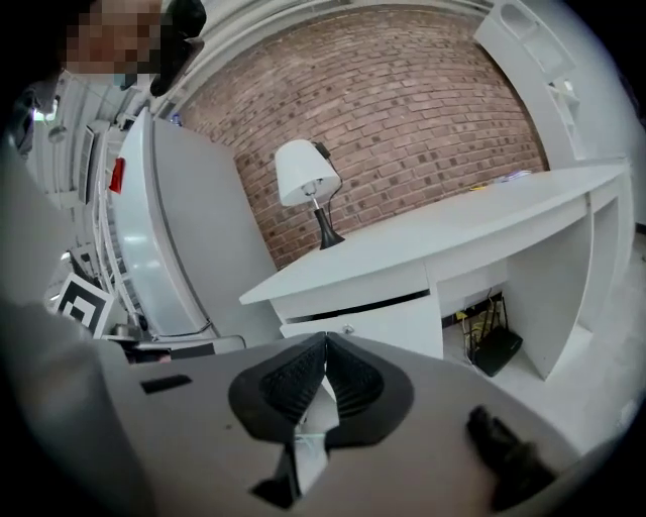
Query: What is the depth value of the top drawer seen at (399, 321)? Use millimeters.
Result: 235 mm
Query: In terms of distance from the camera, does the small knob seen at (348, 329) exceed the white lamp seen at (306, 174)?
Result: No
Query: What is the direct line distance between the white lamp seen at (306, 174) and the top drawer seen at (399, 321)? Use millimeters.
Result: 430 mm
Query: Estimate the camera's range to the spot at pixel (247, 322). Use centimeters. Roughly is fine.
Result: 53 cm
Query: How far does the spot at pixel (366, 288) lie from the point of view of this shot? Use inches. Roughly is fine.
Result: 10 in
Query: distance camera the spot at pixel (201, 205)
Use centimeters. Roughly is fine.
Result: 48 cm
